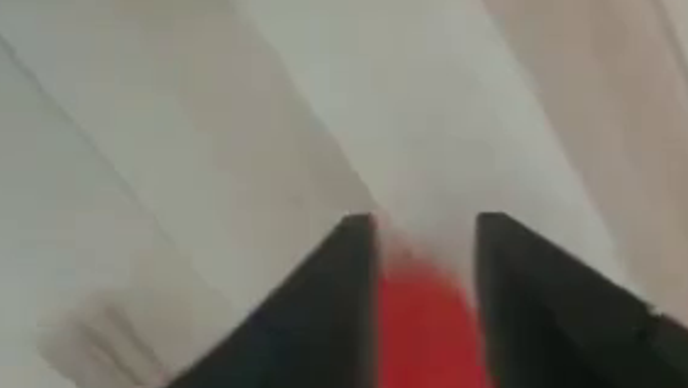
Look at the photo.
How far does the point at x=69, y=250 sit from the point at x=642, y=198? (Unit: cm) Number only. 13.7
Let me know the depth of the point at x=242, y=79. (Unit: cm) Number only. 16.8
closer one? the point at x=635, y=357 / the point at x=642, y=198 point at x=635, y=357
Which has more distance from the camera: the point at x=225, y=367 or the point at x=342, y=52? point at x=342, y=52
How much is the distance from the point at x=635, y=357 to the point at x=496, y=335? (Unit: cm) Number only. 3.0
